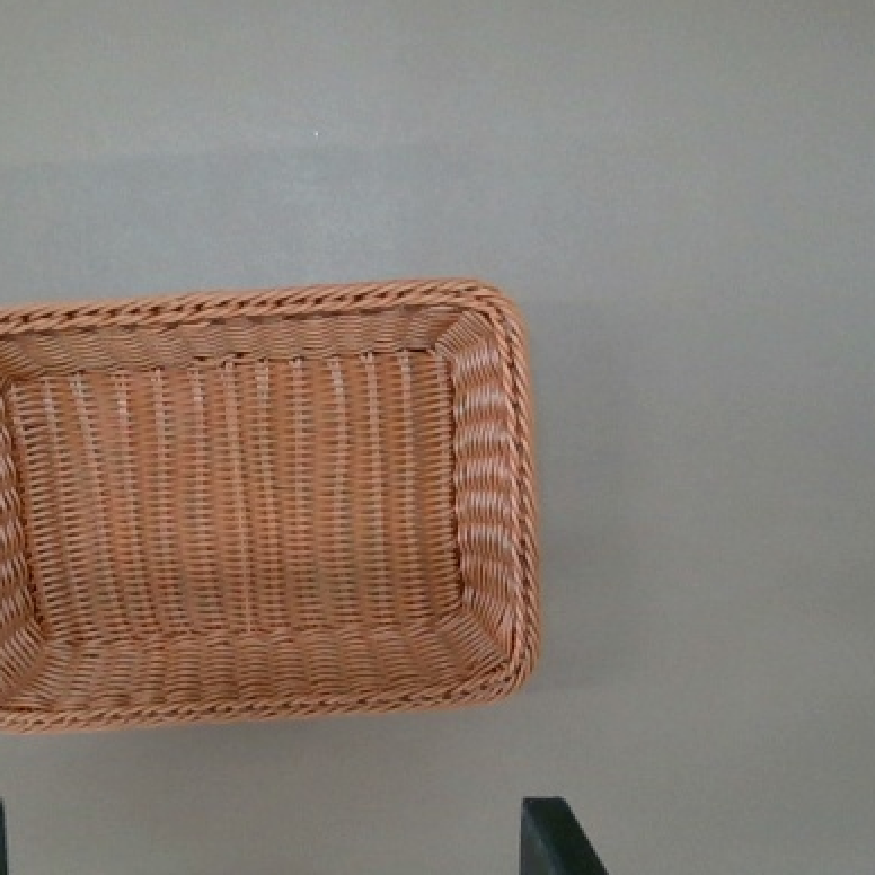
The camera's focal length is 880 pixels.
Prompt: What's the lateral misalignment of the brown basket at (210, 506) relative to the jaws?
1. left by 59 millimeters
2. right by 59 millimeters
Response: 1

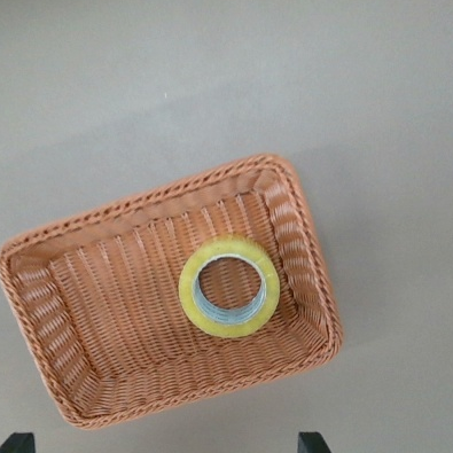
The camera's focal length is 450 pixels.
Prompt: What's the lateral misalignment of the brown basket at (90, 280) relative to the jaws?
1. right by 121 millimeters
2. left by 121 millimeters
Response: 2

